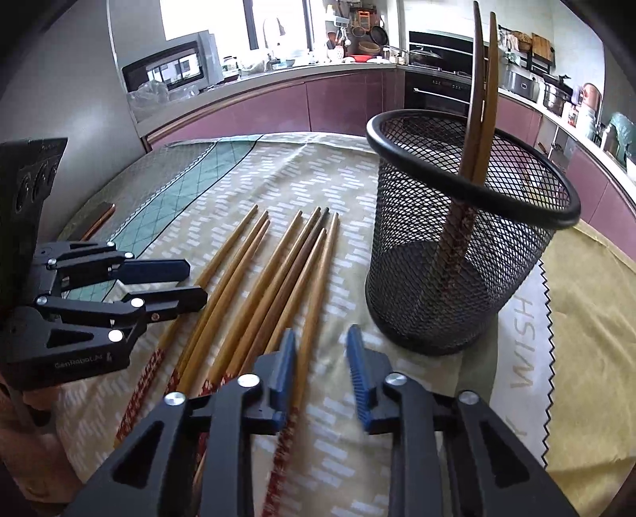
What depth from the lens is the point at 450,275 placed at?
75 millimetres

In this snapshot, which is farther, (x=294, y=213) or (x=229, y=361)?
(x=294, y=213)

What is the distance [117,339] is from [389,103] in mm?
2364

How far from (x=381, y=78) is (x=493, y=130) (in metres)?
1.999

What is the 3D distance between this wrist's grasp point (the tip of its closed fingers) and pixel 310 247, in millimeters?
72

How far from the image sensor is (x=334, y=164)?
0.808ft

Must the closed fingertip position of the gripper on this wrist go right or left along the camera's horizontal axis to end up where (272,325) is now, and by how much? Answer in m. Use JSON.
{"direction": "left", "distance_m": 0.028}

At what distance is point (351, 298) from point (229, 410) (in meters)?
0.098

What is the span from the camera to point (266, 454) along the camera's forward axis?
0.092 metres

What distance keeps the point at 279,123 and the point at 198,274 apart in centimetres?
89.0

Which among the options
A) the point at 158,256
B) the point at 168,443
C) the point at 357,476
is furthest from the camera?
the point at 158,256

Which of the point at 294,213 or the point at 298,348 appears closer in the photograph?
the point at 298,348

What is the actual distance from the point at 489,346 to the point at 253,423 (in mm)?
129

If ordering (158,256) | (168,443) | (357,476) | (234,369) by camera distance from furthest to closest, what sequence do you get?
(158,256) > (234,369) > (357,476) > (168,443)

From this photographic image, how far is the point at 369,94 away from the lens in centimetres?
134.7

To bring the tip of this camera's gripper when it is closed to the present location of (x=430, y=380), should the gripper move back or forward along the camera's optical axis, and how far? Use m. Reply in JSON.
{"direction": "back", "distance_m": 0.021}

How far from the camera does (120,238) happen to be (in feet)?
0.711

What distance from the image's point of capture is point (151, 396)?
0.110 m

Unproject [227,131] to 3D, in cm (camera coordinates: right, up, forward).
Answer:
(-29.5, 46.1, 64.4)

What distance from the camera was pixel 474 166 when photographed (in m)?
0.088

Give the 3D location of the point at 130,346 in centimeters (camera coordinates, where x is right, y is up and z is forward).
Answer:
(-8.8, -3.3, 8.5)

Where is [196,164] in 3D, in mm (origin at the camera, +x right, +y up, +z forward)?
(-183, 163, 301)

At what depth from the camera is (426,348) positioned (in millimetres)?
114

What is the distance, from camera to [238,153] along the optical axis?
291 millimetres

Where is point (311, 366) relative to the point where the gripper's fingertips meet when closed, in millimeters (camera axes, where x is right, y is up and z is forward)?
(-5, -11, -9)

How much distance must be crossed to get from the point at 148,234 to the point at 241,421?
0.234 metres
